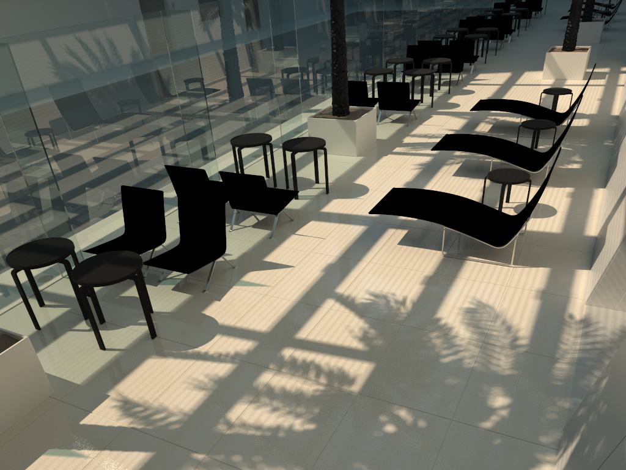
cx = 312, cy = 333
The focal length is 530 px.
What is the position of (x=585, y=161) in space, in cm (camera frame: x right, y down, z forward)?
(459, -290, 896)

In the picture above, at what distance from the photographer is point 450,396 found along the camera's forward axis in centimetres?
456

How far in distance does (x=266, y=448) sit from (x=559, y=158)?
781 centimetres

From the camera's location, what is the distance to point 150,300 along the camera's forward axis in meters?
5.88

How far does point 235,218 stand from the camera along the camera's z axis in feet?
26.2

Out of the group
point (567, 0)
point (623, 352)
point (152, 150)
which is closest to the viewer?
point (623, 352)

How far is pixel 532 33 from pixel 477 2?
2791 mm

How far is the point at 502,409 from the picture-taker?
14.4 ft

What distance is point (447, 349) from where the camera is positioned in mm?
5089

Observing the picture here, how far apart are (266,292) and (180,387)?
5.72 ft

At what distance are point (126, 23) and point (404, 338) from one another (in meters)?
5.41

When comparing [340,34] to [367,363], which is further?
[340,34]

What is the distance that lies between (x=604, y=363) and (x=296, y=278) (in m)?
3.37

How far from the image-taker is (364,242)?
7062mm

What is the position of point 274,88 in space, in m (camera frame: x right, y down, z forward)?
(-0.74, -4.65, 10.10)

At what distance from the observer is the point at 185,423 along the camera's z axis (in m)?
4.50

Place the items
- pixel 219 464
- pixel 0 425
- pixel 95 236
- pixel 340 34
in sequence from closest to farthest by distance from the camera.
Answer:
pixel 219 464, pixel 0 425, pixel 95 236, pixel 340 34

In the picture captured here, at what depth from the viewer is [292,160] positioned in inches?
318

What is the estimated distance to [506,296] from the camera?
577 cm

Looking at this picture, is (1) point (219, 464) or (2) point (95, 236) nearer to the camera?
(1) point (219, 464)

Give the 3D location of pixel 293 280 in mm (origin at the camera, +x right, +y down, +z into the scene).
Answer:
(-229, -639, 6351)

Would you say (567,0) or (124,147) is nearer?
(124,147)

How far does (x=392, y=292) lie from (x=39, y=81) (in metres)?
4.60
